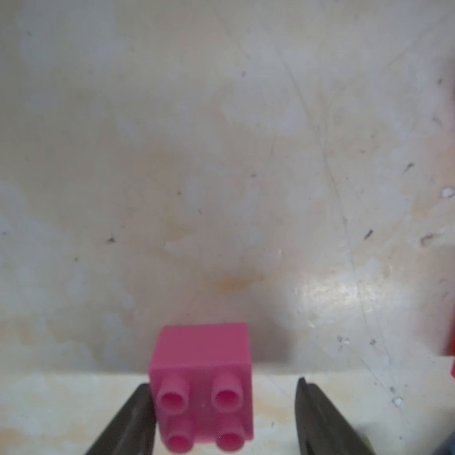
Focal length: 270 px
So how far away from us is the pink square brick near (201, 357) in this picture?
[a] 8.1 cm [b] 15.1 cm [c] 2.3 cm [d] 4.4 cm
[a] 8.1 cm
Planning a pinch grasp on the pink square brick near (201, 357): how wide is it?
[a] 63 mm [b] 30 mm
[b] 30 mm
